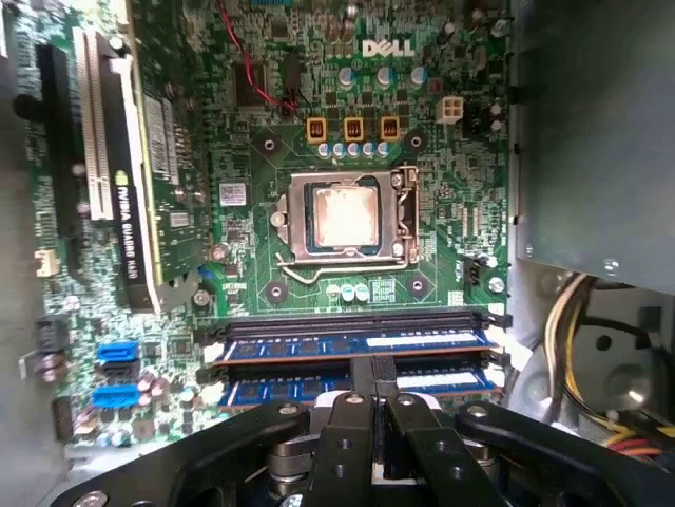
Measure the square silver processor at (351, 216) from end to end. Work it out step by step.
Real size ≈ 3.3 cm
Edge pixels: (313, 216), (378, 216)
Size in the image = 378 - 313 = 65 px
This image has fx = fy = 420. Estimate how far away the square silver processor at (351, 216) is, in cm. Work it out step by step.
Distance = focal length * real size / size in the image = 420 * 3.3 / 65 = 21.3 cm
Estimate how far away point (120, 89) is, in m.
0.137
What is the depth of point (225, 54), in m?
0.204
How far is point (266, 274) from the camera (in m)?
0.218
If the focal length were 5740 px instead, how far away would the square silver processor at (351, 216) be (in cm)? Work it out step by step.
Distance = focal length * real size / size in the image = 5740 * 3.3 / 65 = 291.4 cm
